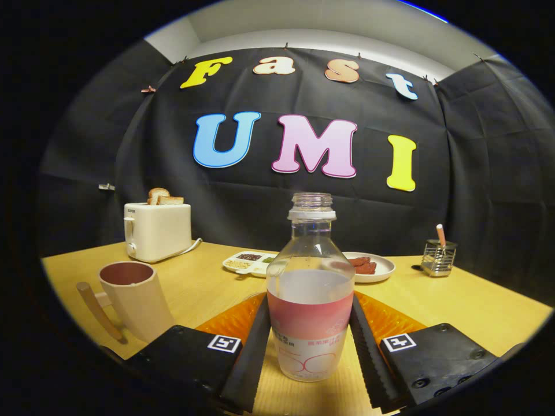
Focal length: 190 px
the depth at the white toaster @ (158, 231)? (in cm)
43.4cm or so.
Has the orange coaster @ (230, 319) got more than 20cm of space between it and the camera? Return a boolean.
False
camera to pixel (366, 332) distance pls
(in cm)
The camera is 7.2cm from pixel (366, 332).
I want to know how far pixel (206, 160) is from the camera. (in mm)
I'd estimate 783mm.
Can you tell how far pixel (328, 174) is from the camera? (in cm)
Looks like 72.3cm.
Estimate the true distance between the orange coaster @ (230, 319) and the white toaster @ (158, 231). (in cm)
Somewhere around 44.7cm.
